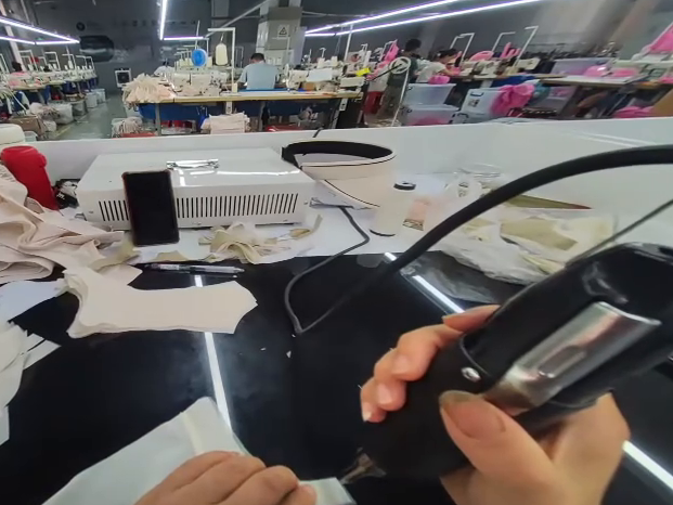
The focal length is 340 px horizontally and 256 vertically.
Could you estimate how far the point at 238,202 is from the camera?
1.822 ft

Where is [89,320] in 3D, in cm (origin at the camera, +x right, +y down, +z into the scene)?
(-24.2, 9.7, 28.4)

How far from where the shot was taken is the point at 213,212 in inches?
21.50

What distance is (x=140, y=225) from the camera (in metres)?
0.47

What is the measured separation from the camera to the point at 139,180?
44.1cm

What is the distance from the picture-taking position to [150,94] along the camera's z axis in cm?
241.7

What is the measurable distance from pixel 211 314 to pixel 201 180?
317mm

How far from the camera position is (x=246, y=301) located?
0.40 metres

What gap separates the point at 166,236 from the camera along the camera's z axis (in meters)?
0.50

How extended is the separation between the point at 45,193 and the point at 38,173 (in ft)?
0.17

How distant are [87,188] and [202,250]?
23.0cm

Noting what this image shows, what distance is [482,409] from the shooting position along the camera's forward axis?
0.14 metres

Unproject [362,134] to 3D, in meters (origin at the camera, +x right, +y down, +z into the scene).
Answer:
(0.044, -0.323, 0.775)

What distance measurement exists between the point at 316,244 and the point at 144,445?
0.42m

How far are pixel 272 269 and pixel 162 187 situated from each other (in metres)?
0.24

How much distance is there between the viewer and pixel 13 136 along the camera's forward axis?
0.46m

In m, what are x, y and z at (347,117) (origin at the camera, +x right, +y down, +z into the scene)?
(0.075, -1.759, 3.636)
